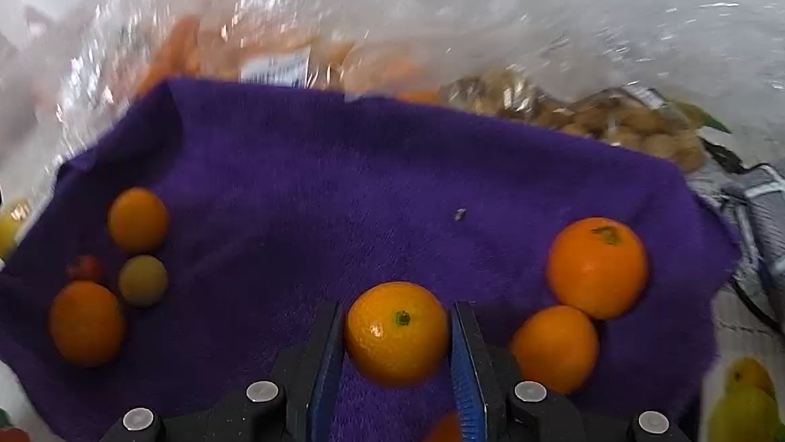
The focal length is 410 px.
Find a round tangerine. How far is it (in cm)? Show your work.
Location: (396, 332)
Edges: (397, 282), (397, 387)
Apparent size = 387 − 282 = 105 px
Actual size ≈ 2.9 cm
Distance = focal length × actual size / apparent size = 410 × 2.9 / 105 = 11.3 cm
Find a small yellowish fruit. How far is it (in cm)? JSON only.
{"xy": [143, 280], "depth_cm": 16.4}
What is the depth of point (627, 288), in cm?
13.9
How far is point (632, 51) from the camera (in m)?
0.155
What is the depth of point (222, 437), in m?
0.061
